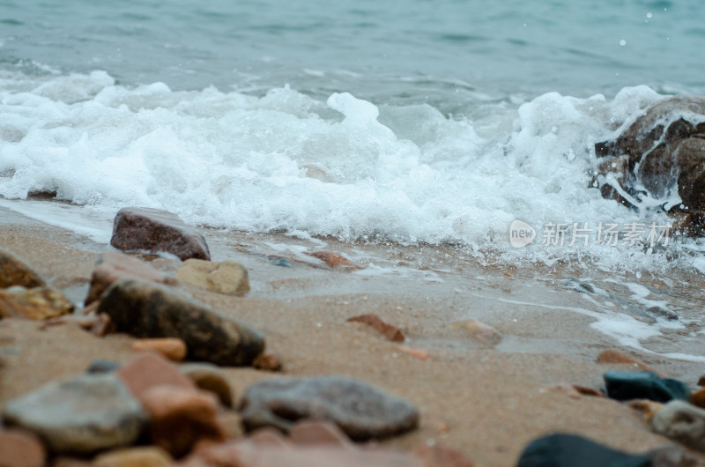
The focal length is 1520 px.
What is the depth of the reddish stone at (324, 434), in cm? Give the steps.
Opposite edges: (289, 437), (350, 440)
Actual span ≈ 5.1 cm
Span in pixels = sqrt((350 - 289)^2 + (440 - 437)^2) = 61 px
Depth = focal length * actual span / span in pixels = 1520 * 5.1 / 61 = 127.1 cm
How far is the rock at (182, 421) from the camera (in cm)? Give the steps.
Opposite edges: (148, 429), (223, 430)
Actual span ≈ 6.1 cm
Span in pixels = sqrt((223 - 148)^2 + (430 - 429)^2) = 75 px
Depth = focal length * actual span / span in pixels = 1520 * 6.1 / 75 = 123.6 cm
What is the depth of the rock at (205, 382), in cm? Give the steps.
Opposite edges: (180, 366), (233, 404)
Actual span ≈ 5.7 cm
Span in pixels = sqrt((233 - 180)^2 + (404 - 366)^2) = 65 px
Depth = focal length * actual span / span in pixels = 1520 * 5.7 / 65 = 133.3 cm
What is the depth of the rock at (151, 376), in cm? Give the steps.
Opposite edges: (117, 371), (194, 387)
Actual span ≈ 6.6 cm
Span in pixels = sqrt((194 - 117)^2 + (387 - 371)^2) = 79 px
Depth = focal length * actual span / span in pixels = 1520 * 6.6 / 79 = 127.0 cm
